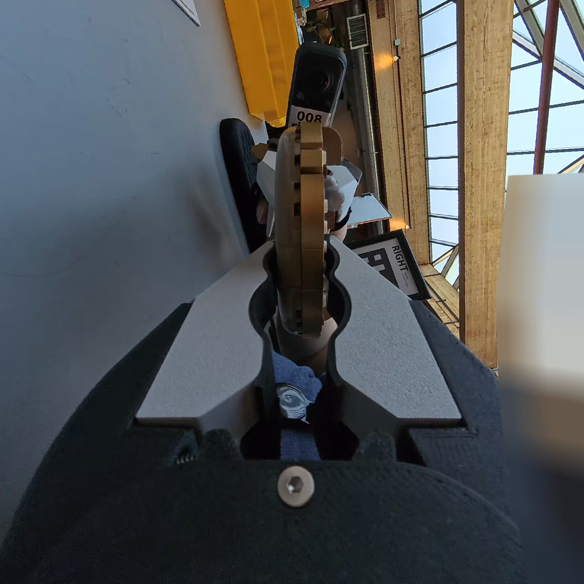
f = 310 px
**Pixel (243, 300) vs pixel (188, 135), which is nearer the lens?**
Pixel (243, 300)

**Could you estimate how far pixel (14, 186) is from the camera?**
4 inches

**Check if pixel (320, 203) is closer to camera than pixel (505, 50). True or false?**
True

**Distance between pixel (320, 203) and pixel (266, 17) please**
21 inches

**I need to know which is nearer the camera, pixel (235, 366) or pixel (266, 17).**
Pixel (235, 366)

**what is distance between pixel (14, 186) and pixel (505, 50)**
204 inches

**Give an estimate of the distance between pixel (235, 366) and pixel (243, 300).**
1 inch

